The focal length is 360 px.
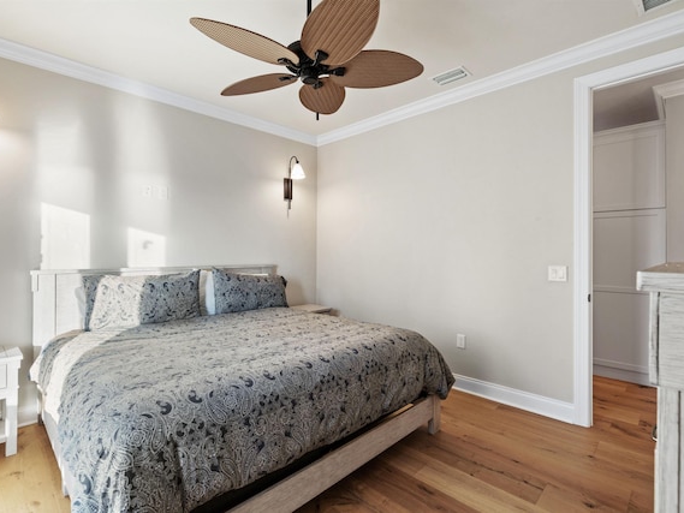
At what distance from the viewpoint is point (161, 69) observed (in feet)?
8.89

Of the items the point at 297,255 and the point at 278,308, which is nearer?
the point at 278,308

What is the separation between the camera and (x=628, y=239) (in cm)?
353

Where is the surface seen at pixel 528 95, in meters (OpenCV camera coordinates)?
(1.43, -1.24, 2.79)

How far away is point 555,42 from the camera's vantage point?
8.04 feet

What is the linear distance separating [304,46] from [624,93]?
289 centimetres

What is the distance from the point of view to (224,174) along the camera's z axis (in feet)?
11.6

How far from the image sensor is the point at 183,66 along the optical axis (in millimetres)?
2676

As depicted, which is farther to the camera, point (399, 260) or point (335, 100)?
point (399, 260)

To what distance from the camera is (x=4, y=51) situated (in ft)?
7.66

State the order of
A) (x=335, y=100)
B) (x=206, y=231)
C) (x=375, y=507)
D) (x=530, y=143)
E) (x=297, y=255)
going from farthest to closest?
(x=297, y=255) > (x=206, y=231) > (x=530, y=143) > (x=335, y=100) > (x=375, y=507)

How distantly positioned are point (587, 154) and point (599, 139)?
1.54m

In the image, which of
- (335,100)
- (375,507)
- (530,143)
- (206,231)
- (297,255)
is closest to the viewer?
(375,507)

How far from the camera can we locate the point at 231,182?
11.8ft

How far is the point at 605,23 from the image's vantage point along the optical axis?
226cm

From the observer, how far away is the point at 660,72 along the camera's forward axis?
230 cm

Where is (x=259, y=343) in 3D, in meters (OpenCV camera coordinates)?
(-0.48, 0.50, 2.04)

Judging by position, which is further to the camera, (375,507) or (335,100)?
(335,100)

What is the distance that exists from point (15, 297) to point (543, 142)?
394cm

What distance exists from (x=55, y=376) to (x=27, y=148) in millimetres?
1677

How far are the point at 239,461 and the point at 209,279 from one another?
6.70 ft

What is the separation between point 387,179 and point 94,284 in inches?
107

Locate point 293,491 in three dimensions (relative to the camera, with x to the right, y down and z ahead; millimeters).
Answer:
(-209, 1017, 1535)
